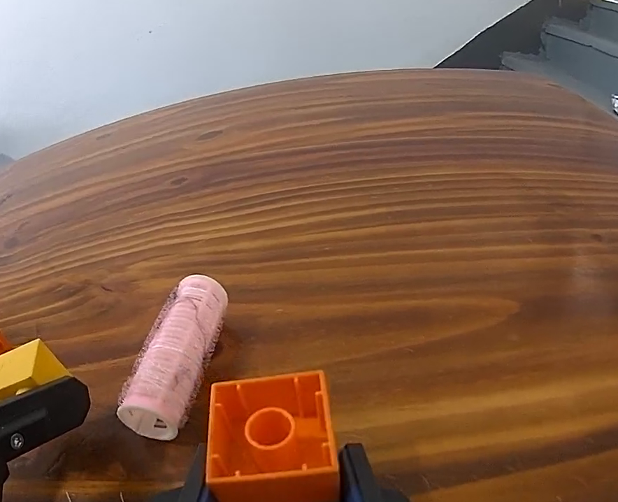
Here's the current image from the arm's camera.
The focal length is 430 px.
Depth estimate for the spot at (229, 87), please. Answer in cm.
171.5 centimetres

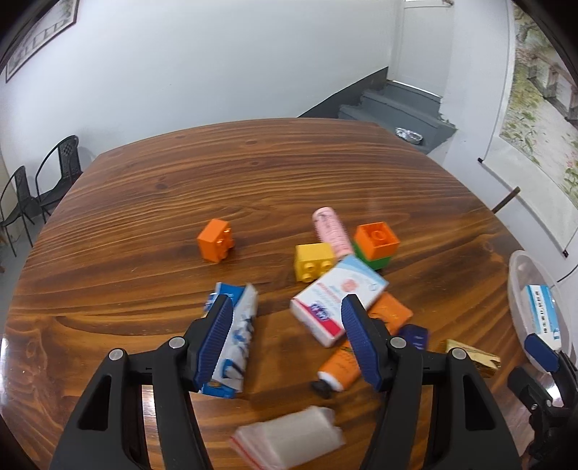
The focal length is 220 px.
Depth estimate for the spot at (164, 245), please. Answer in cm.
24.0 centimetres

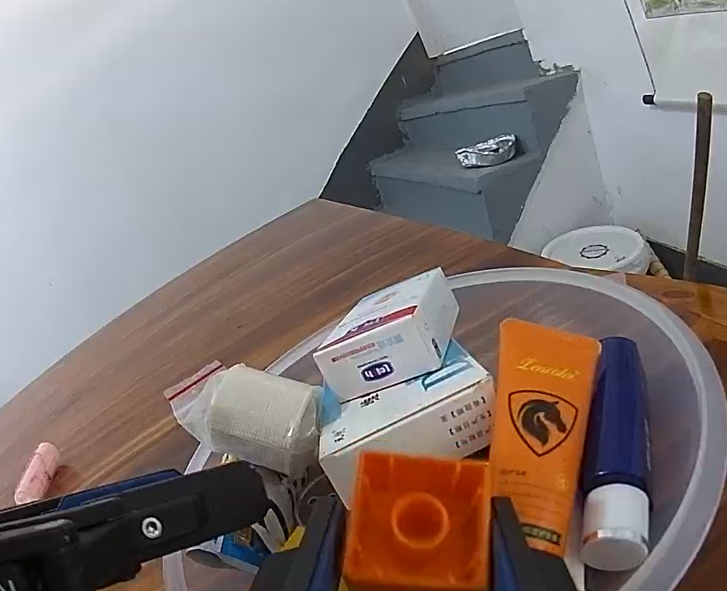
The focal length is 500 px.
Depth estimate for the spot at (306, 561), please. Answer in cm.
8.7 centimetres

